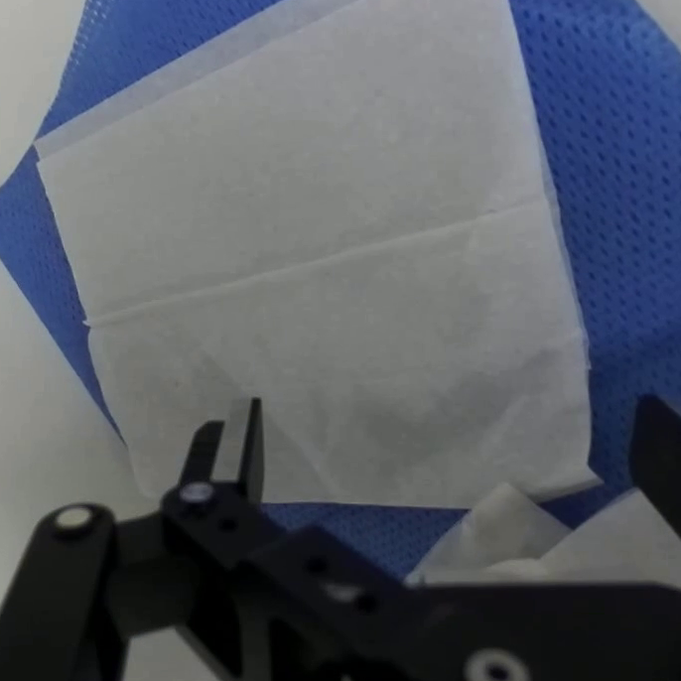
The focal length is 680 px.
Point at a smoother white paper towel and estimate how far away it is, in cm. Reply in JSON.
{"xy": [307, 225], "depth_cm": 21.4}
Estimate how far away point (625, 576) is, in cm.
18.4
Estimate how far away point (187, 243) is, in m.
0.243
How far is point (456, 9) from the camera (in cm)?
16.8
